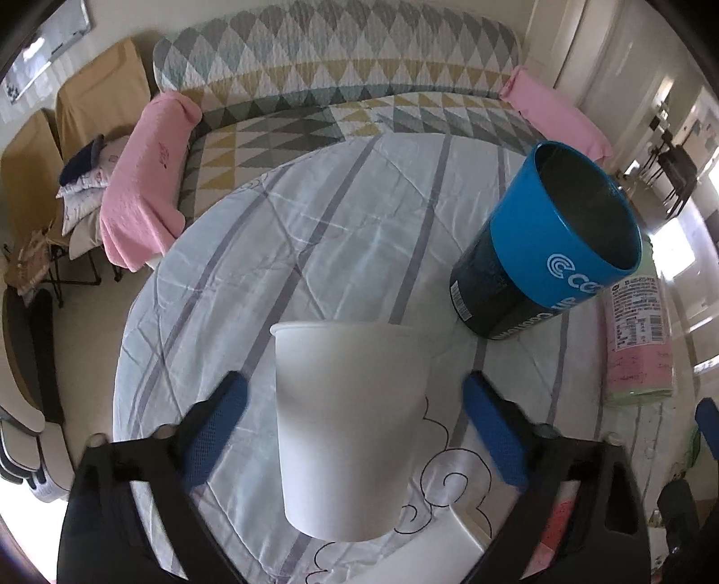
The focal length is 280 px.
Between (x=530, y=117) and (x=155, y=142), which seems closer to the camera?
(x=155, y=142)

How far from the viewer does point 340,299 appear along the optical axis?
0.167 metres

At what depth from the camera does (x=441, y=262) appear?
0.588 feet

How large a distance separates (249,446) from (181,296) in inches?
4.24

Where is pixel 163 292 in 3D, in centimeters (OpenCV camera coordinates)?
(-13.6, -0.3, 16.5)

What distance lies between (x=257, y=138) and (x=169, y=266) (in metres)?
0.773

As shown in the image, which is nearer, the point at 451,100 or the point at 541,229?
the point at 541,229

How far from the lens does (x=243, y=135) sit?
76.0cm

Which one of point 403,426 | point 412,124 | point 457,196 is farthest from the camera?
point 412,124

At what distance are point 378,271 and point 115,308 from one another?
1.297m

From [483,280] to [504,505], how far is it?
0.470ft

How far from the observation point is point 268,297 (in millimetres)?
165

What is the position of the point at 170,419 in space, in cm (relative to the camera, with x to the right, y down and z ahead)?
(-11.3, 7.7, 13.1)

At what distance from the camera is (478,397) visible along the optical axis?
9.1 cm

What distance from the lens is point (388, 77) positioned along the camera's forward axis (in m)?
0.831

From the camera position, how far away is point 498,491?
0.121 meters

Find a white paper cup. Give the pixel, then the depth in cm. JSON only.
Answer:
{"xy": [351, 426], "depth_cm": 8.7}

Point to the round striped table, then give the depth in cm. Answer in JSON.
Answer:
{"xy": [288, 251], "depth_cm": 17.9}

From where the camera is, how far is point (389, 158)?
21.8cm
